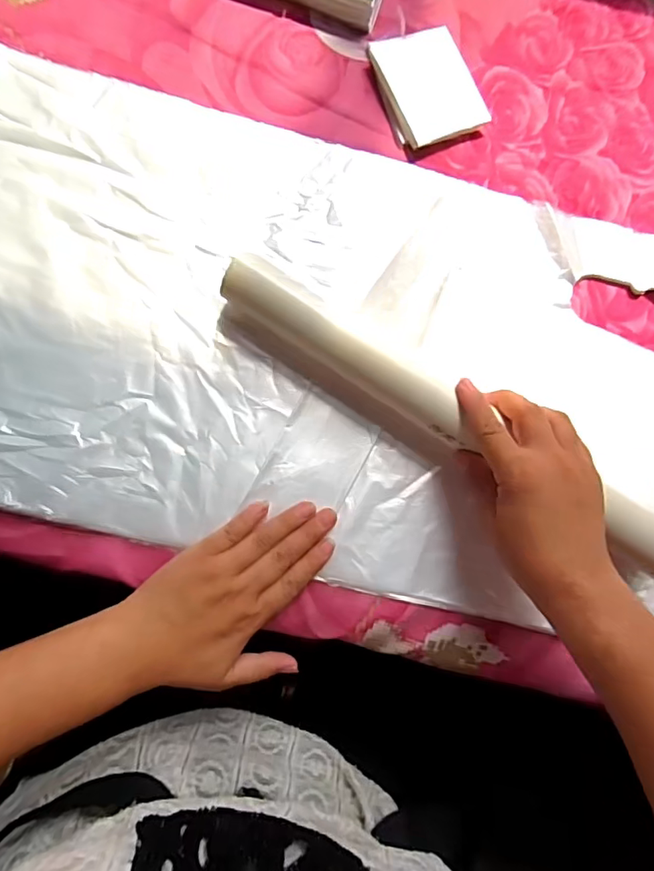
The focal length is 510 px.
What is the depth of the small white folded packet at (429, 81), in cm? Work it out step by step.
Edge pixels: (412, 33), (447, 140)
Actual size ≈ 8.6 cm
Apparent size = √((447 − 412)² + (140 − 33)²) = 113 px
Distance = focal length × actual size / apparent size = 510 × 8.6 / 113 = 38.8 cm
